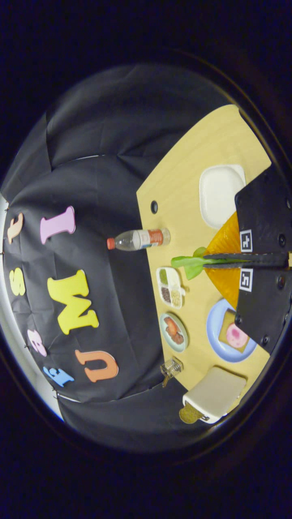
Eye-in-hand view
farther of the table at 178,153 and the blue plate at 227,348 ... table
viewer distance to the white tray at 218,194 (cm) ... 21.8
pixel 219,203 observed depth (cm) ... 22.3
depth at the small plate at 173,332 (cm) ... 48.8
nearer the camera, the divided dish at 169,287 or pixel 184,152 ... pixel 184,152
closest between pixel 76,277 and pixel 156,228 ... pixel 156,228
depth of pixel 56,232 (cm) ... 55.5
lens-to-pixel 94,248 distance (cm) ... 66.7
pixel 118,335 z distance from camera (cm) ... 67.9
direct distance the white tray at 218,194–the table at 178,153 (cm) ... 20.8
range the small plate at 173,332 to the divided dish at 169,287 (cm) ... 21.9
